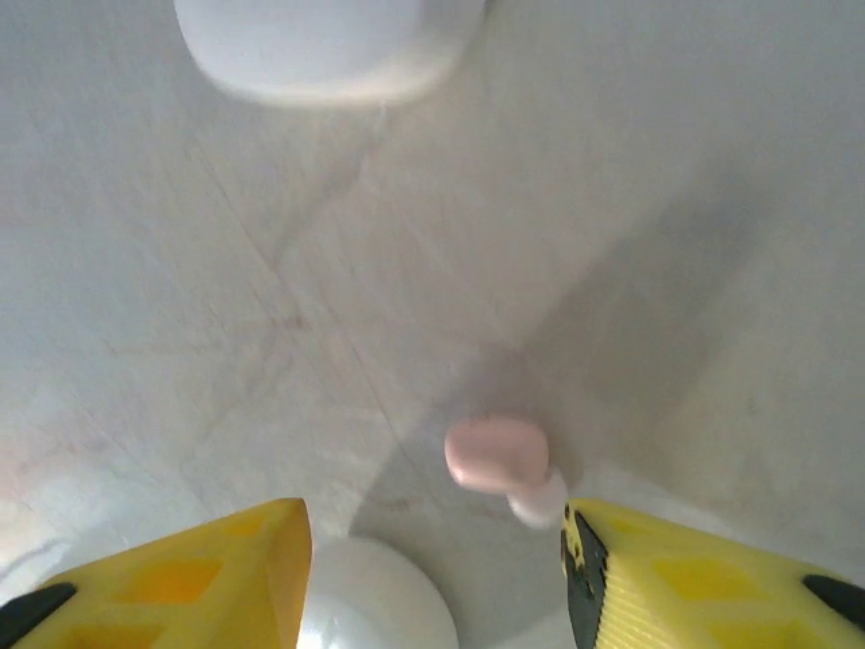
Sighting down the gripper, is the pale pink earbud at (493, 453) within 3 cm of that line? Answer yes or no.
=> Yes.
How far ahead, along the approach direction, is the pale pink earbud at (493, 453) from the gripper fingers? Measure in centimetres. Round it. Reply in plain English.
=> Counting only the direction the gripper points, the pale pink earbud at (493, 453) is ahead of the jaw tips by 2 cm.
